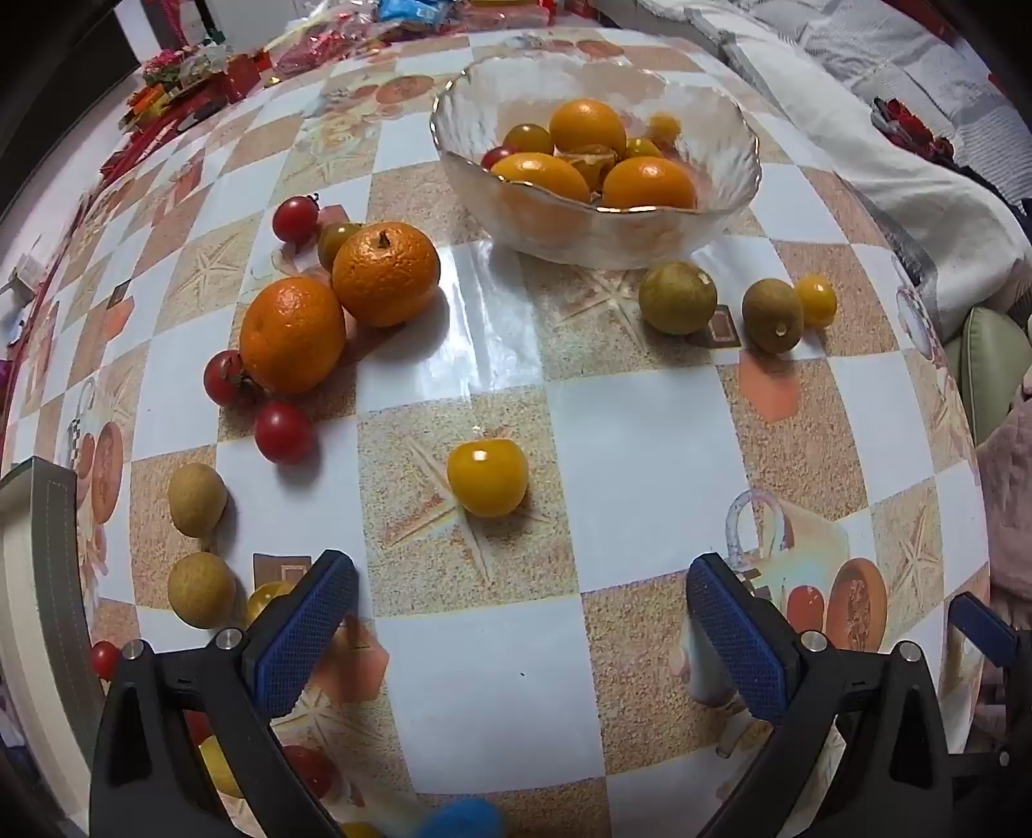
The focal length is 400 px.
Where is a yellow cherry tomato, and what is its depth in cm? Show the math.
Position in the image: (489, 476)
Edge pixels: (449, 482), (528, 474)
Size in the image = sqrt((528 - 449)^2 + (482 - 474)^2) = 79 px
Real size: about 2.1 cm
Distance = focal length * real size / size in the image = 400 * 2.1 / 79 = 10.6 cm
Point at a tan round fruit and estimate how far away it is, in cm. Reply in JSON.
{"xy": [198, 493], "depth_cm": 9.8}
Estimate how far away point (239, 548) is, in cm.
11.0
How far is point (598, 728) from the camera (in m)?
0.10
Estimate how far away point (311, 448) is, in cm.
11.9
